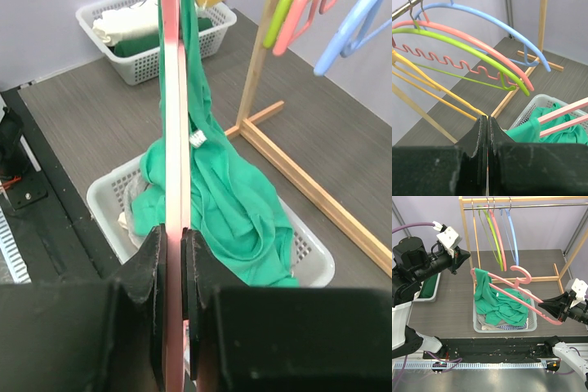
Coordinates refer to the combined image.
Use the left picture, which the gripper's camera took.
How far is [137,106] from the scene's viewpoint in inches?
30.41

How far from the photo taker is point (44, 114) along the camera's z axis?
29.32 inches

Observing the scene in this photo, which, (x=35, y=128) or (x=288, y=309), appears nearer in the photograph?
(x=288, y=309)

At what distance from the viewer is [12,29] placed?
0.742 metres

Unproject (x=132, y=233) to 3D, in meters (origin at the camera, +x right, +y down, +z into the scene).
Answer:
(-0.103, 0.060, 0.516)

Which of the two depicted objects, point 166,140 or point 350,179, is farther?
point 350,179

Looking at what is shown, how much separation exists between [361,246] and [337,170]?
0.596ft

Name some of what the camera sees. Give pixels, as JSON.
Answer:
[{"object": "small white label", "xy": [197, 140]}, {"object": "pink hanger", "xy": [173, 122]}]

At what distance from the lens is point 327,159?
0.720 meters

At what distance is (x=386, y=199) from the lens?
2.211ft

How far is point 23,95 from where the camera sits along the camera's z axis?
776mm

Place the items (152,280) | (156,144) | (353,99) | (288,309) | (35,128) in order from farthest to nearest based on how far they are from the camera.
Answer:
(353,99), (35,128), (156,144), (152,280), (288,309)

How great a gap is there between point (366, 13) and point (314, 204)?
463mm

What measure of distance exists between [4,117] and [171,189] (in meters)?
0.529

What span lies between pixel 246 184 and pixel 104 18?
2.046 feet

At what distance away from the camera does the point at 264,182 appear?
0.426 meters

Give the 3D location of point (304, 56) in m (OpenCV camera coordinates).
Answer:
(0.304, -0.388, 0.895)

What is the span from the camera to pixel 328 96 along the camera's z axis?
82.5 centimetres
